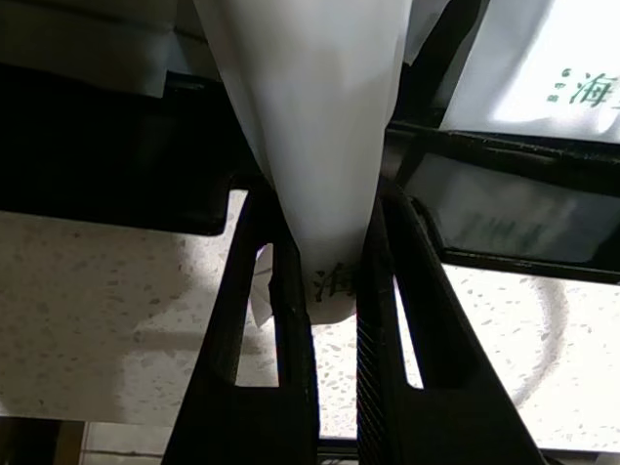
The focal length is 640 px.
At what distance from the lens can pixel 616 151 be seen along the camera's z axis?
6.61 inches

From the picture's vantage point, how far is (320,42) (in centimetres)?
8.8

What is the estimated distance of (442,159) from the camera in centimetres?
15.6

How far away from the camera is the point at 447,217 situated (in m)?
0.138

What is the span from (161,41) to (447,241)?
7.1 cm

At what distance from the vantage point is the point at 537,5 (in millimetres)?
133

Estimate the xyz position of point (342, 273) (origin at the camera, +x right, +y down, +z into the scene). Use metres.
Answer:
(0.006, 0.007, 0.119)

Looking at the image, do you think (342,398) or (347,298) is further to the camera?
(342,398)

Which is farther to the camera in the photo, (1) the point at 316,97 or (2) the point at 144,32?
(2) the point at 144,32

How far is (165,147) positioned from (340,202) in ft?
0.136

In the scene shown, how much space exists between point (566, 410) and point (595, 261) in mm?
166

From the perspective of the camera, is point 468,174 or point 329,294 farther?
point 468,174

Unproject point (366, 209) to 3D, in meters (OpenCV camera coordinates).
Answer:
(0.010, -0.004, 0.112)

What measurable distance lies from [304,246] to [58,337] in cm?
13.2

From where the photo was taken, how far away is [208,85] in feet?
0.461

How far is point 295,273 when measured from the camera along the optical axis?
0.363ft

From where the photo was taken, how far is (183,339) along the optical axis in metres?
0.219

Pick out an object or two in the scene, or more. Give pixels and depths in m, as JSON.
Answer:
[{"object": "narrow translucent-white packet", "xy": [310, 39], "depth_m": 0.088}]
